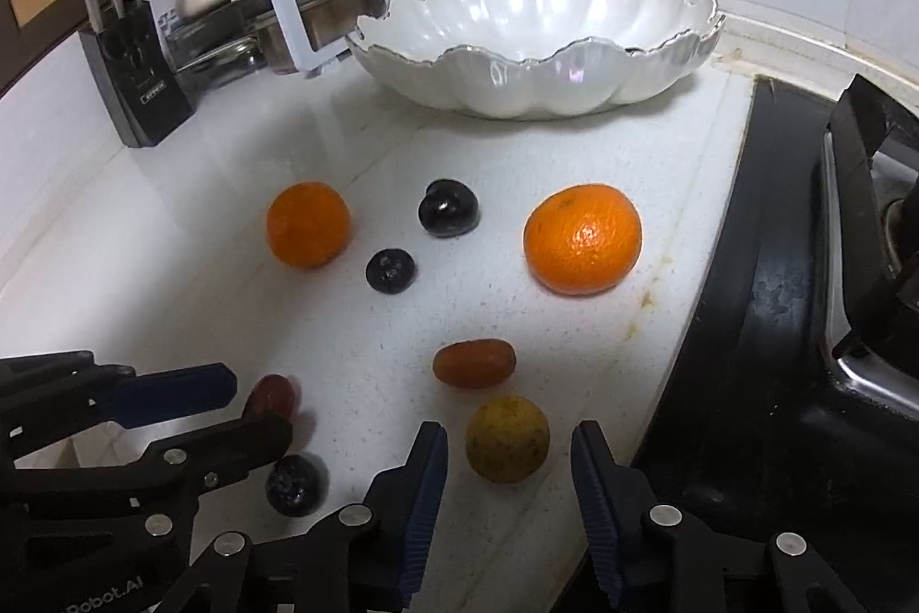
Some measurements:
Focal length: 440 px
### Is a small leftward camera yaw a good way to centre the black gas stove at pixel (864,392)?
no

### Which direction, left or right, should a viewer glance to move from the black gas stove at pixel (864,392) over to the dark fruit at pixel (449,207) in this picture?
left

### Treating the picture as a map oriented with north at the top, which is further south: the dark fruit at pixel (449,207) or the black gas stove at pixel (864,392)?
the black gas stove

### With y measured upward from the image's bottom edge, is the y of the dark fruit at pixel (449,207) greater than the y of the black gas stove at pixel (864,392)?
yes

